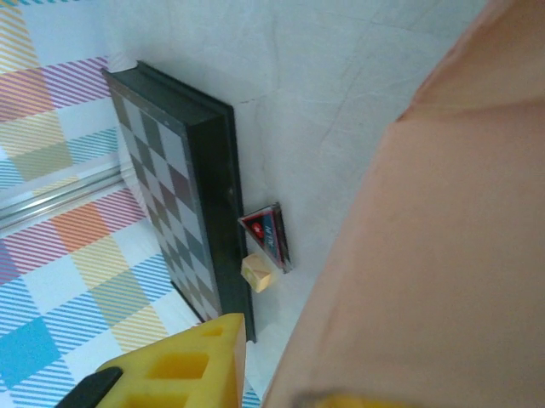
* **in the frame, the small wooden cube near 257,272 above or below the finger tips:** above
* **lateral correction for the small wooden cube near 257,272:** left
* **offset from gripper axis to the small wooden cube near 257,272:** left: 1.3cm, down: 13.5cm
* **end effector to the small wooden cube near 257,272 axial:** 20.2cm
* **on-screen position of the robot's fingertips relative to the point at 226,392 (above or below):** above
